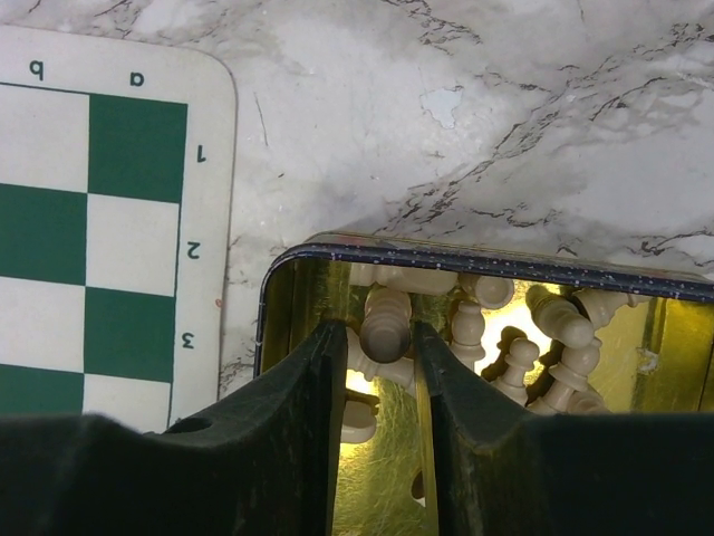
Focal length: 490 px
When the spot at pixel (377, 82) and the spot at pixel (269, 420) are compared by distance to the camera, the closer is the spot at pixel (269, 420).
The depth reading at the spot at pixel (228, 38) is 7.2 in.
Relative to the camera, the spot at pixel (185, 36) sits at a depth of 7.2 in.
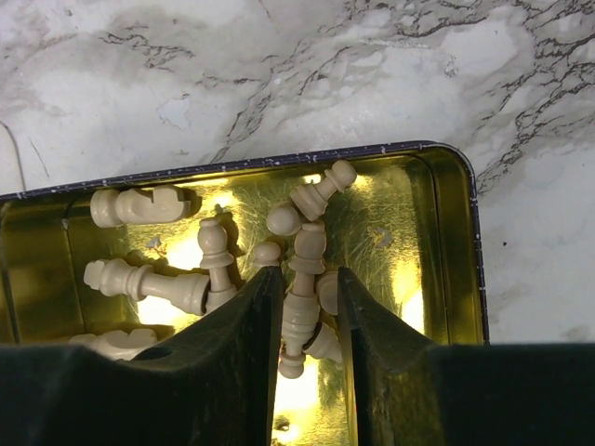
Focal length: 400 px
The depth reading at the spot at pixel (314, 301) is 6.8 in.
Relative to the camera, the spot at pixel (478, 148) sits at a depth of 7.0 in.
